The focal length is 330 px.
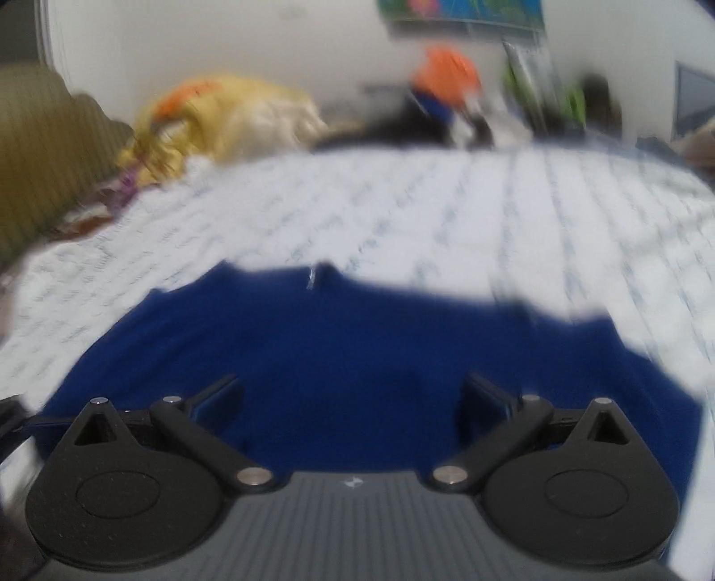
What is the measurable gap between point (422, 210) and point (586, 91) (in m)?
2.460

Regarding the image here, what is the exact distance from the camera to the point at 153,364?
21.8 centimetres

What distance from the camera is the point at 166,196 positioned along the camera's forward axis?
0.597 meters

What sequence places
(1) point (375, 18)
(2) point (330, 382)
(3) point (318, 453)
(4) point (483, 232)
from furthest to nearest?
(1) point (375, 18), (4) point (483, 232), (2) point (330, 382), (3) point (318, 453)

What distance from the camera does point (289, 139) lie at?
702 millimetres

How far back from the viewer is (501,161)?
0.503 metres

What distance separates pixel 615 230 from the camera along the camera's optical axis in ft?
0.961

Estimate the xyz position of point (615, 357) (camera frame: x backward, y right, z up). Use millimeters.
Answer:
(-167, 168, -36)

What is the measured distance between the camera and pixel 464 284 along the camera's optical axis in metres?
0.261

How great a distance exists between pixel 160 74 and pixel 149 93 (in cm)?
15.0

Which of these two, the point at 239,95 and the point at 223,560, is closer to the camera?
the point at 223,560

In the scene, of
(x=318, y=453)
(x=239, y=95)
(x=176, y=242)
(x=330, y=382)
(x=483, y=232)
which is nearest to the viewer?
(x=318, y=453)

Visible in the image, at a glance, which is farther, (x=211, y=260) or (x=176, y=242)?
(x=176, y=242)

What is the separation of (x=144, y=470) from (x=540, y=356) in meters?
0.208

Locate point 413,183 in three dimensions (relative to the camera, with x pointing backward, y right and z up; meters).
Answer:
(-0.451, 0.081, 0.170)

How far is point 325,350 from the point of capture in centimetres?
21.7

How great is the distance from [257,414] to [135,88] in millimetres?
2556

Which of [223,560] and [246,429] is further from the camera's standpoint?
[246,429]

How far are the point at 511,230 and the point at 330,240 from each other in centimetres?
19.3

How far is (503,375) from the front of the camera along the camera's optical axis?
18.1cm

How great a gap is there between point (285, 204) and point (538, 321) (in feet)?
1.215

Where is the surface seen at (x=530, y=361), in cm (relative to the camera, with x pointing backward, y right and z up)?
(-18.4, 10.7, -3.6)

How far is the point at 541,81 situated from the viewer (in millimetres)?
1607
